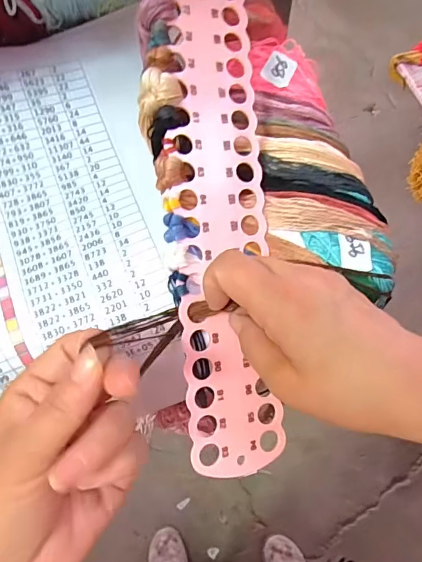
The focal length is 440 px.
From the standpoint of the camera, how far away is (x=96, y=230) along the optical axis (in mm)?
269

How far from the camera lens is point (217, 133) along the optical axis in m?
0.252

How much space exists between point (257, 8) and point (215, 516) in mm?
1117

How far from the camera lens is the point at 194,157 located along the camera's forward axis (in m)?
0.248

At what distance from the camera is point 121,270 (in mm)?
258

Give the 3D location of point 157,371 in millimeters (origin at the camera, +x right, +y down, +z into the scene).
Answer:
(-34, 57, 277)

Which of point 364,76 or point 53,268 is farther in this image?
point 364,76

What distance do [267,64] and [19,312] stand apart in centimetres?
23.1

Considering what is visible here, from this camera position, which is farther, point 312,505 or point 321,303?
point 312,505

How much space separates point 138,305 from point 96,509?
10.4 cm

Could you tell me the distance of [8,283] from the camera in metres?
0.260

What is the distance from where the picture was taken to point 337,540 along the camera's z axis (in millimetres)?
1104

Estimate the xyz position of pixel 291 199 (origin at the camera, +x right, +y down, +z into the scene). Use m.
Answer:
(0.049, -0.049, 0.262)

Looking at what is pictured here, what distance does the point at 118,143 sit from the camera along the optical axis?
29.5cm

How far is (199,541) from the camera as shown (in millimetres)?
1103

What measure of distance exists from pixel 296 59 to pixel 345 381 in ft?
0.791

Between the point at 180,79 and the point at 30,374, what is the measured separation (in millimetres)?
175

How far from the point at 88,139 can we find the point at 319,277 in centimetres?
18.6

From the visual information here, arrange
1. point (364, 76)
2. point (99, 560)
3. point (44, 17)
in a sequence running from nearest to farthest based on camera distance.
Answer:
point (44, 17)
point (99, 560)
point (364, 76)

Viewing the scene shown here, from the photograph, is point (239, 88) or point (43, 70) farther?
point (43, 70)

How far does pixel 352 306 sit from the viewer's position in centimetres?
19.6

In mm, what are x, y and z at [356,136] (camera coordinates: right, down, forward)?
(560, -559, 1679)

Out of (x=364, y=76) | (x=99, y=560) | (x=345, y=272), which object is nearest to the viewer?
(x=345, y=272)
